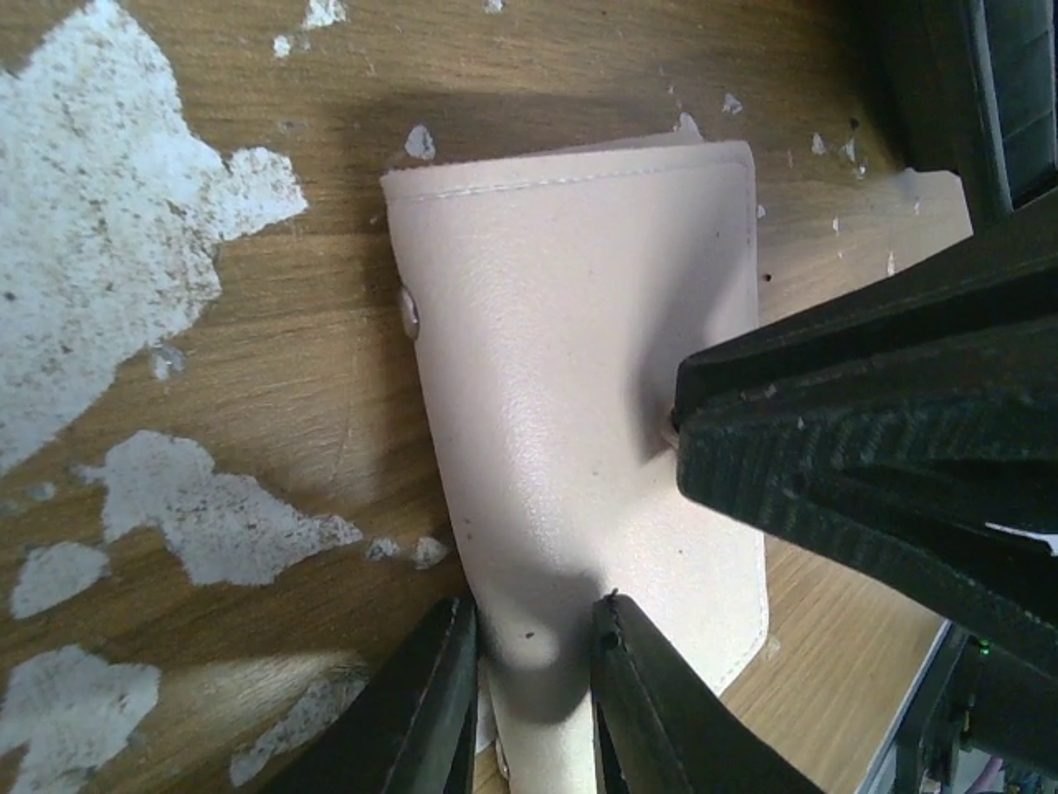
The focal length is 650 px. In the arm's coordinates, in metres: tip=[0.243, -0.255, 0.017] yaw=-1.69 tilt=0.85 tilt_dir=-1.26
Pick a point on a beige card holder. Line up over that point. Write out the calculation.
Beige card holder: pixel (564, 273)
Spot straight below the gripper: (531, 636)
Gap right in the picture: about -0.001 m
Gap up in the picture: about 0.051 m
Picture right, in the arm's axes = (cos(yaw), sin(yaw)) = (cos(-1.69), sin(-1.69)) = (-0.119, -0.993)
Picture up, in the arm's axes = (-sin(yaw), cos(yaw)) = (0.993, -0.119)
Move = gap right * picture right + gap up * picture up = -0.001 * (-0.119, -0.993) + 0.051 * (0.993, -0.119) = (0.051, -0.005) m
New position = tip + move = (0.243, -0.255) + (0.051, -0.005) = (0.294, -0.260) m
Distance to move = sqrt(0.051^2 + (-0.005)^2) = 0.051 m
Already lined up (within 0.02 m)? 0.051 >= 0.02, so no
